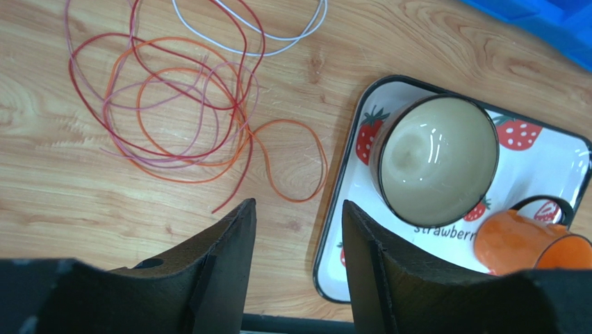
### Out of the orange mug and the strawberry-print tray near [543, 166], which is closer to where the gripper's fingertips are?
The orange mug.

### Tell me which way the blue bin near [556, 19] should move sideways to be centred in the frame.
Left.

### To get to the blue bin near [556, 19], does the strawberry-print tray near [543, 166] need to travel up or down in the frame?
Up.

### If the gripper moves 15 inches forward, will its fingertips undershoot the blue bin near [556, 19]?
No.

